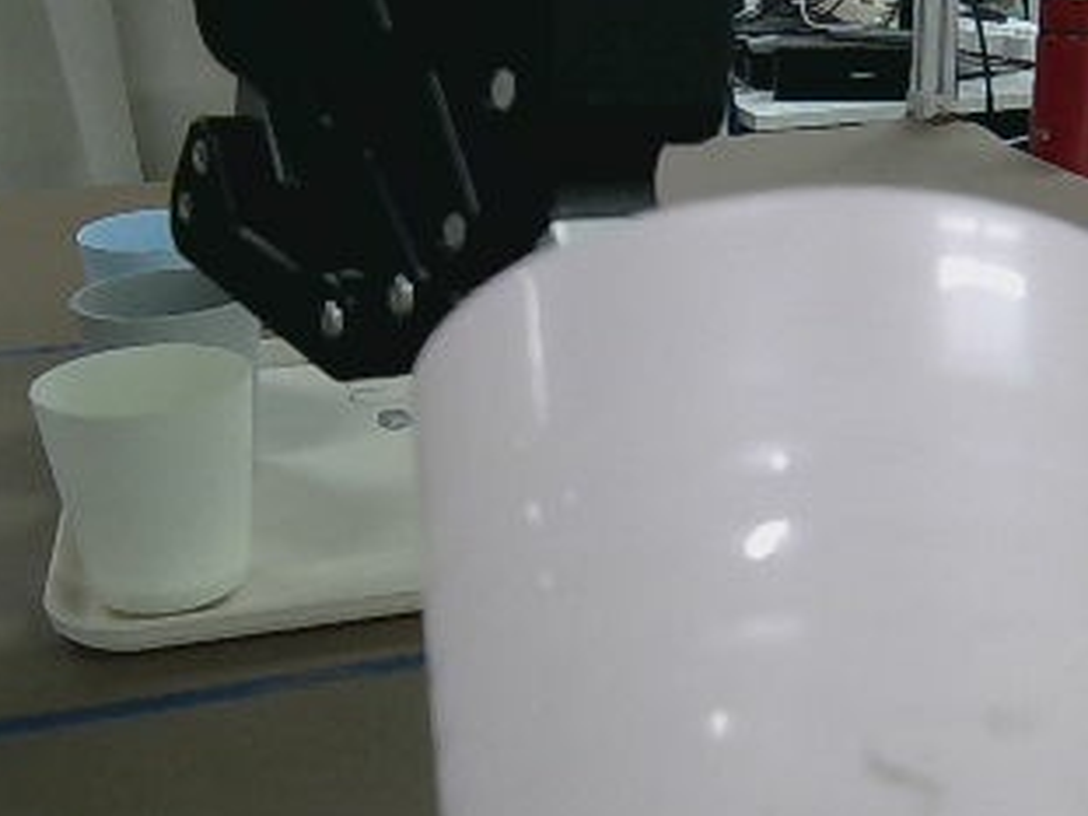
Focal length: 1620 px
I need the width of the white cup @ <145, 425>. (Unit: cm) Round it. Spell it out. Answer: Seven centimetres.
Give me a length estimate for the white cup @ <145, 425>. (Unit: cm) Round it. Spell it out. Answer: Ten centimetres.
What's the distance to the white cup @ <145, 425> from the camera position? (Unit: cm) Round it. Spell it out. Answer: Fifty-five centimetres.
